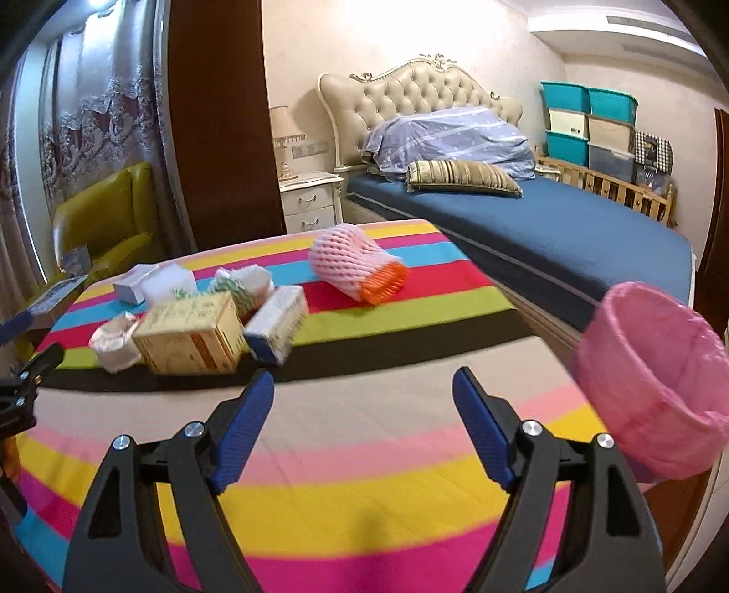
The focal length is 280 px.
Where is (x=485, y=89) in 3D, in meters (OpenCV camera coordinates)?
(1.150, -2.004, 1.918)

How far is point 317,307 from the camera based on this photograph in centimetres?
28.8

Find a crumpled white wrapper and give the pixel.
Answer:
[114,342]

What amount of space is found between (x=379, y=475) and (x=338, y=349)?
0.378ft

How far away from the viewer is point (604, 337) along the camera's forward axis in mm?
197

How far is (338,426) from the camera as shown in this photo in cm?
17.3

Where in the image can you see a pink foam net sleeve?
(356, 265)

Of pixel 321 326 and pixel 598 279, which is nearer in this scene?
pixel 321 326

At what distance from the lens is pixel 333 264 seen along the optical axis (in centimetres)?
28.8

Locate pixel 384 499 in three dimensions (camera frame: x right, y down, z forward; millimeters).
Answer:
(11, 111, 130)

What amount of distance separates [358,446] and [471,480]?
0.074 m

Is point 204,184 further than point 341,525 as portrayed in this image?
Yes

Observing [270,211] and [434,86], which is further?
[434,86]

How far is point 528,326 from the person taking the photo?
236mm

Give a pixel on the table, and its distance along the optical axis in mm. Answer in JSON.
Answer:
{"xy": [365, 511], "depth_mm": 124}

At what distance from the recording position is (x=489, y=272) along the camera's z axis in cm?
88.9

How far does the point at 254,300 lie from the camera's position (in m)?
0.259

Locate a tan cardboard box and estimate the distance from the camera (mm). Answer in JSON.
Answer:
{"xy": [192, 335], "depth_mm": 193}

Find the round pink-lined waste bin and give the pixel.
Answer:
(656,388)

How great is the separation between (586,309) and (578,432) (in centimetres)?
60.8

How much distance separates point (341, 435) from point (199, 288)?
30.3cm

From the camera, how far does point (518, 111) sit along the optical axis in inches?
79.78
